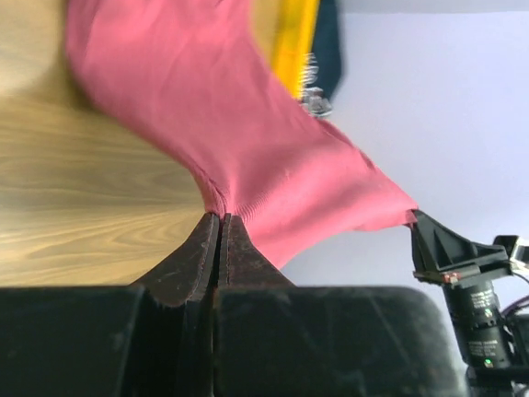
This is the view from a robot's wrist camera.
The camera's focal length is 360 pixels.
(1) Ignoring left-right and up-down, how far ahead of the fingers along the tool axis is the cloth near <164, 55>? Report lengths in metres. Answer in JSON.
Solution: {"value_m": 0.250}
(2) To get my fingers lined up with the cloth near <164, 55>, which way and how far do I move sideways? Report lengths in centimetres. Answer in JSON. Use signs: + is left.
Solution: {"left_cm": 6.8}
